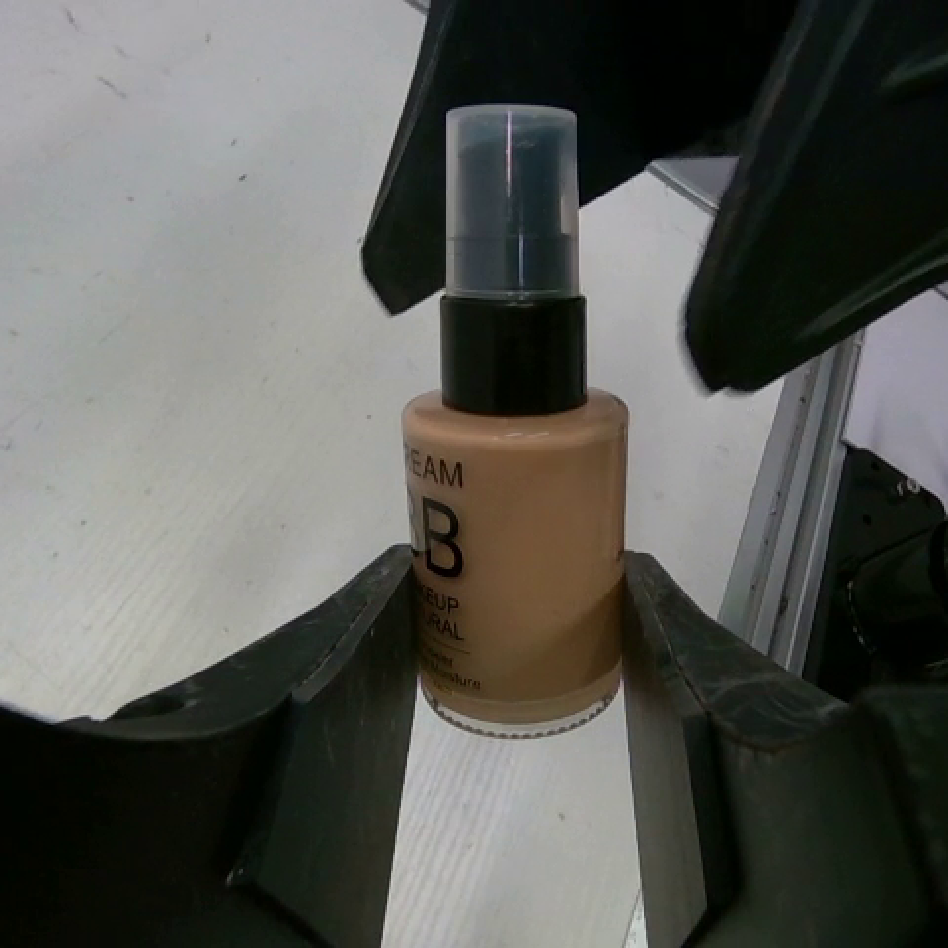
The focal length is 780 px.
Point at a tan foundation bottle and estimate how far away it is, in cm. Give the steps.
Position in the image: (514, 453)
Endpoints: (515, 105), (515, 735)
Size in the image = 735 - 105 = 630 px
True size ~ 9.5 cm
Depth = focal length * true size / size in the image = 780 * 9.5 / 630 = 11.8 cm
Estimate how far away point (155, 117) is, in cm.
35.7
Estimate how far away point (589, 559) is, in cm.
12.2
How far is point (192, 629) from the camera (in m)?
0.272
